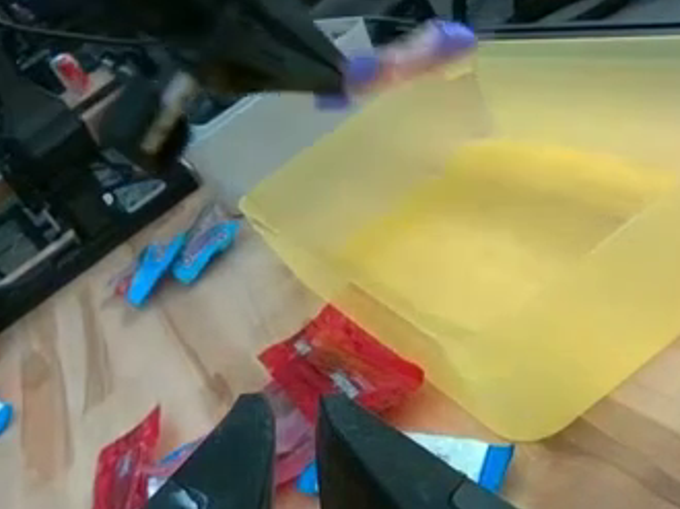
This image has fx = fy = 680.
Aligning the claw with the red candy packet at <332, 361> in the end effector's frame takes 3.3 cm right and 8.6 cm down.
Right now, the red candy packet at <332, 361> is 23.6 cm from the gripper tips.
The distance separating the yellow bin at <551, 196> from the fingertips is 31.9 cm.
